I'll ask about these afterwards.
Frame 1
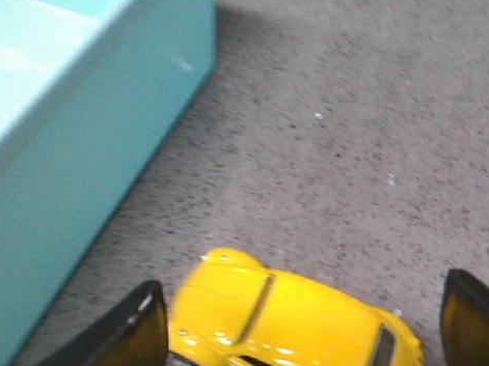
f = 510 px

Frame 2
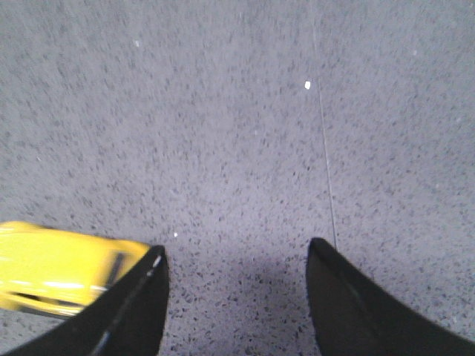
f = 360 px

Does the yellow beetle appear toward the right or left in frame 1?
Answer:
right
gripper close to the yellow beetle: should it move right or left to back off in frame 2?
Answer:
right
